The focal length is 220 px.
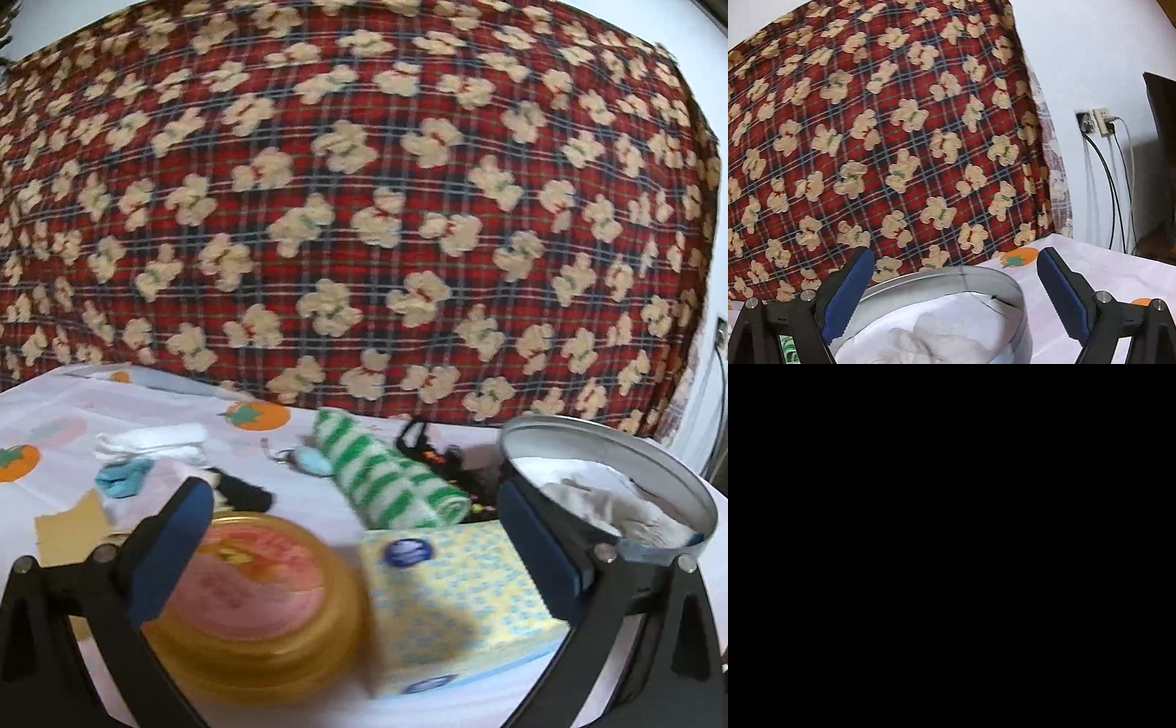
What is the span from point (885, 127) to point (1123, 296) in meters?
0.500

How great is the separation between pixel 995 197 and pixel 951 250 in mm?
153

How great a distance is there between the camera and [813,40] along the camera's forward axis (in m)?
0.407

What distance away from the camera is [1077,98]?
57.4 centimetres

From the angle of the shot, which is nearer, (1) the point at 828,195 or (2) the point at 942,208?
(1) the point at 828,195

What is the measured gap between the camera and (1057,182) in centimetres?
48.3

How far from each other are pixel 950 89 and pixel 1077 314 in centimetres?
47.5

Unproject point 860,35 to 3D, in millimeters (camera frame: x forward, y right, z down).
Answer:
(403, -212, -339)

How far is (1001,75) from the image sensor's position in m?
0.493

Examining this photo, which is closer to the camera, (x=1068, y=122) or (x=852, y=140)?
(x=852, y=140)

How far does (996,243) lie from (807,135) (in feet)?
1.605

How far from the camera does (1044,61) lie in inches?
21.96

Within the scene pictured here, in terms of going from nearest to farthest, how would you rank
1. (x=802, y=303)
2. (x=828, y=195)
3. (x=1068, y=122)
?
(x=802, y=303) < (x=828, y=195) < (x=1068, y=122)

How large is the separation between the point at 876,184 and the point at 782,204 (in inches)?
8.73

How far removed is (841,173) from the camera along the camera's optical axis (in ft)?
1.312

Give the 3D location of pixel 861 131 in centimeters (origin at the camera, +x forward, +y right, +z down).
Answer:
(40.9, -17.9, -10.1)

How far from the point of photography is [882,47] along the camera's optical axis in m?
0.438

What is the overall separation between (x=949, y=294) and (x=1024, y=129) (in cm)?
39.5

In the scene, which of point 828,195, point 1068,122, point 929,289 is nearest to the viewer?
point 929,289

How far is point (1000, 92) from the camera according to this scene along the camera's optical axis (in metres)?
0.493

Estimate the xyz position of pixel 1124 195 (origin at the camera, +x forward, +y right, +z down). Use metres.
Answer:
(0.594, 0.591, 0.041)

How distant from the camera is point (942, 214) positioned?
1.539 feet

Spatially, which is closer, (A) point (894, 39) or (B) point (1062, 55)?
(A) point (894, 39)
